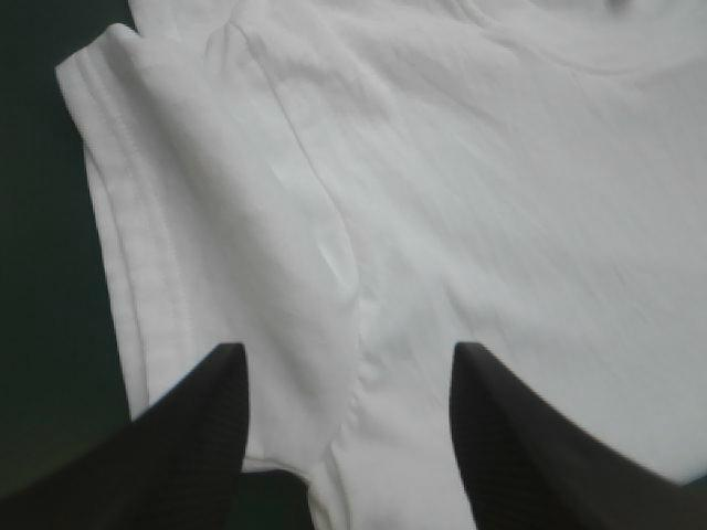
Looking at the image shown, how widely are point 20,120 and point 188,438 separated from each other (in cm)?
21.5

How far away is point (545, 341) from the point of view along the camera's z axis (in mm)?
232

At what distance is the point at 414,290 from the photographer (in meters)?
0.231

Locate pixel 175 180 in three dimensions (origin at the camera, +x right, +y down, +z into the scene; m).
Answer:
(-0.074, -0.024, 0.234)

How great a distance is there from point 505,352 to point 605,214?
0.263ft

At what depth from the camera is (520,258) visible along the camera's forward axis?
0.241m

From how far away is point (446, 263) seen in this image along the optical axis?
0.236 m

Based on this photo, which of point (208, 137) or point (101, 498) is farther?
point (208, 137)

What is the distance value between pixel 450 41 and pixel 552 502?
23.5 centimetres

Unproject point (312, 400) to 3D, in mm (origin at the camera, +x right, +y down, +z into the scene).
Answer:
(-14, 62, 209)

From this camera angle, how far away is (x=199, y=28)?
0.845 feet

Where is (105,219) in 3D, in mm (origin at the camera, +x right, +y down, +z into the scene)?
(-103, -8, 232)

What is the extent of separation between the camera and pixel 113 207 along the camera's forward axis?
0.232m

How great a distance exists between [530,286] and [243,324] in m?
0.123

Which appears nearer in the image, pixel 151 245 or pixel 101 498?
pixel 101 498

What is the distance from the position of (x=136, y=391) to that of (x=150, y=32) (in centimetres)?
16.1

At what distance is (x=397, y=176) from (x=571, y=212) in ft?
0.265

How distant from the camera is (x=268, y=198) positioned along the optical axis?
22.8cm

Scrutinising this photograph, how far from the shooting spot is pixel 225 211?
227 mm

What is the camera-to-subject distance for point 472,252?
239 millimetres
